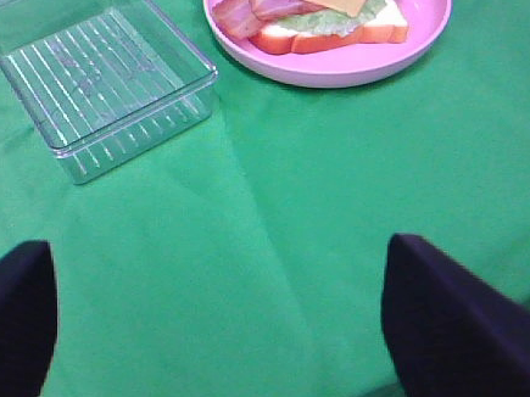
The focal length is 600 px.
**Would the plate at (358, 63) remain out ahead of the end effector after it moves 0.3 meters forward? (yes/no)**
Yes.

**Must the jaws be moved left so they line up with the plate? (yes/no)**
No.

